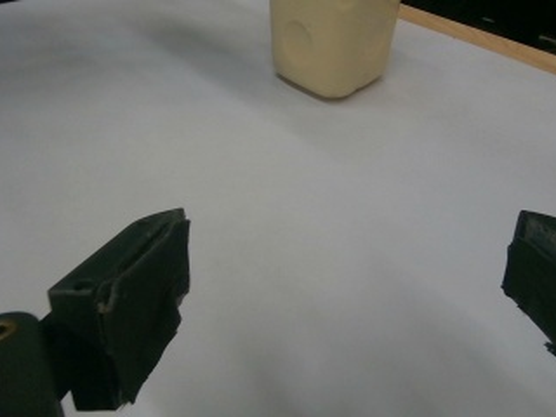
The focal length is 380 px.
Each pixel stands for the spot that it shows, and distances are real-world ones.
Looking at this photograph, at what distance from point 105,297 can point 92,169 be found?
21.8cm

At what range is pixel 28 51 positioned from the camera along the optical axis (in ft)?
1.222

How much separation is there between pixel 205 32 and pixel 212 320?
1.063 feet

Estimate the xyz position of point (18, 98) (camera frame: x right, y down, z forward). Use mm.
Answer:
(-206, -88, 317)

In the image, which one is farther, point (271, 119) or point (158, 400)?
point (271, 119)

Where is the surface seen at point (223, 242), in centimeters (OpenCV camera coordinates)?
(-3.0, 1.9, 21.3)

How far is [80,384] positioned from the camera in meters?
0.066

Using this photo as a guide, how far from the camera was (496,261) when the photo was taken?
7.74 inches

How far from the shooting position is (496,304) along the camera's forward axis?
0.589ft

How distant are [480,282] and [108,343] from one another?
18.3 cm

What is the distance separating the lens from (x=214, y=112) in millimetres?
299

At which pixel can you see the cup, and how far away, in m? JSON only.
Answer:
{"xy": [336, 42], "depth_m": 0.265}

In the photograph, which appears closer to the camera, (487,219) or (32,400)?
(32,400)

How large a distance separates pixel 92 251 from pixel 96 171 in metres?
0.067

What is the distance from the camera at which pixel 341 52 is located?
0.890 feet

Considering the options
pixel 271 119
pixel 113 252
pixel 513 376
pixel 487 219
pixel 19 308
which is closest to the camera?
pixel 113 252

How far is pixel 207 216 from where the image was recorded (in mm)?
226

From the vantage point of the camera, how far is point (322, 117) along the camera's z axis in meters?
0.292
